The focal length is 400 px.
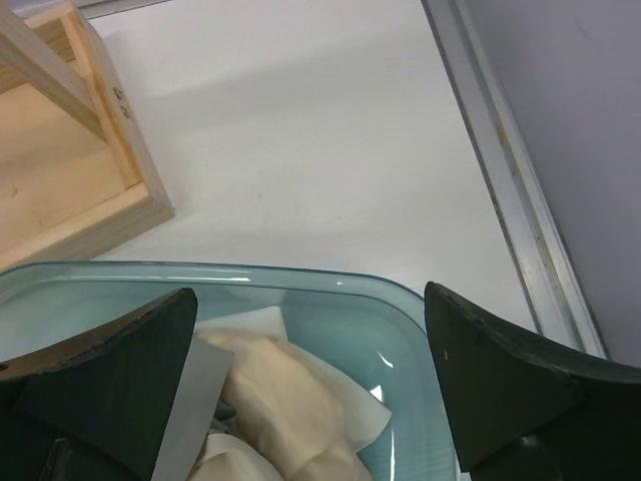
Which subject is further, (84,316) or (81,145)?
(81,145)

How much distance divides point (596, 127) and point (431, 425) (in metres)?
0.264

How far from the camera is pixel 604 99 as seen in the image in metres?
0.294

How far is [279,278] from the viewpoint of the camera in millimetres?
258

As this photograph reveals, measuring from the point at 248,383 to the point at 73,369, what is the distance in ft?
0.619

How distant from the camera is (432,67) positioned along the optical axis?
0.398 m

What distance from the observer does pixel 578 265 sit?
0.362 metres

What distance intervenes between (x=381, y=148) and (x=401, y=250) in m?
0.101

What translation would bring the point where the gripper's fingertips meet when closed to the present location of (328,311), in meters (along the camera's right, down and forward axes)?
(0.010, 0.035, 0.168)

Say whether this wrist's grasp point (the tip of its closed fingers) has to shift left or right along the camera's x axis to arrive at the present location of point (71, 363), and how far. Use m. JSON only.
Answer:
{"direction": "left", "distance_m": 0.045}

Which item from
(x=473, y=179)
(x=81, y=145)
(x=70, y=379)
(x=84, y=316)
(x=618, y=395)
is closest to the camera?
(x=618, y=395)

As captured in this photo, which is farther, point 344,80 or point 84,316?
point 344,80

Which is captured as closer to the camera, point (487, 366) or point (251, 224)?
point (487, 366)

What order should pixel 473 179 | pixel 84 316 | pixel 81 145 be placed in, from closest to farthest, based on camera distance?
pixel 84 316 → pixel 473 179 → pixel 81 145

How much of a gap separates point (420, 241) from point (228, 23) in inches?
12.34

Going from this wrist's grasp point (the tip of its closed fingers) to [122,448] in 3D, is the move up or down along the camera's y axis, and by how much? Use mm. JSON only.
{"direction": "down", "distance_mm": 31}

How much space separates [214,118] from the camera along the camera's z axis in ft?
1.308

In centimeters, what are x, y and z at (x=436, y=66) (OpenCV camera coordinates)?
(11.5, -17.9, 39.9)

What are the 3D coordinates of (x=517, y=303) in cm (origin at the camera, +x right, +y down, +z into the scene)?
(16.5, 5.1, 33.4)

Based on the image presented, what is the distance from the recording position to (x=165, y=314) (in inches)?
4.79

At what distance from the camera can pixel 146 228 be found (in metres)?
0.369

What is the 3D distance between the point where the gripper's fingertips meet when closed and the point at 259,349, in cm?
13.6

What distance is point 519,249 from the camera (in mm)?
355

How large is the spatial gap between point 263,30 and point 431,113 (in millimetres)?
202

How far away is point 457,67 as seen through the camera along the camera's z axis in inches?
16.01

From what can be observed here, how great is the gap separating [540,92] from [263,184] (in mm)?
273

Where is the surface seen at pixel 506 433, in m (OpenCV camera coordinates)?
(0.039, 0.040, 0.082)
